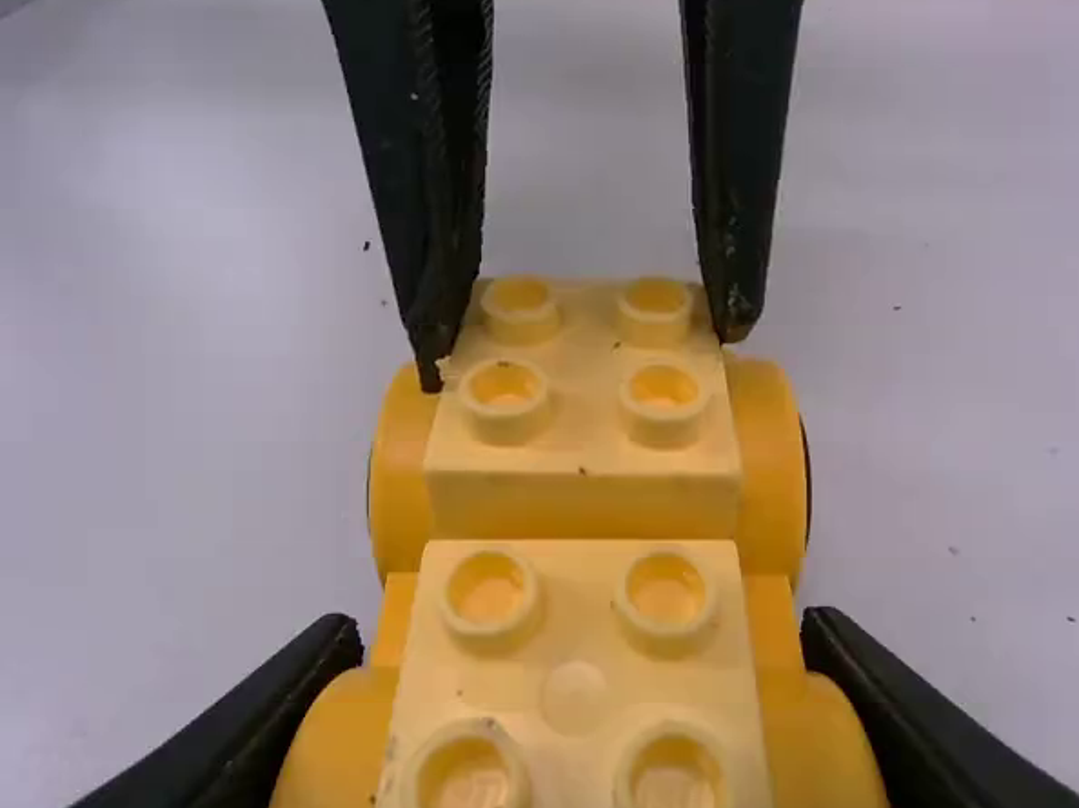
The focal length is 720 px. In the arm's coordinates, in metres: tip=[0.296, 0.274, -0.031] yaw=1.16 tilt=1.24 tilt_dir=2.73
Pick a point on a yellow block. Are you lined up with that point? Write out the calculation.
Yellow block: pixel (578, 672)
Going straight down, the gripper lands at: (588, 652)
Offset right in the picture ≈ 0.000 m
Offset up in the picture ≈ -0.015 m
Picture right, in the arm's axes = (cos(yaw), sin(yaw)) = (cos(1.16), sin(1.16)) = (0.399, 0.917)
Picture up, in the arm's axes = (-sin(yaw), cos(yaw)) = (-0.917, 0.399)
Move = offset right · picture right + offset up · picture up = 0.000 · (0.399, 0.917) + (-0.015) · (-0.917, 0.399) = (0.014, -0.006) m
Target = tip + move = (0.296, 0.274) + (0.014, -0.006) = (0.310, 0.268) m
Length of the move = √(0.014² + (-0.006)²) = 0.015 m
Lined up (within 0.02 m)? 0.015 < 0.02, so yes
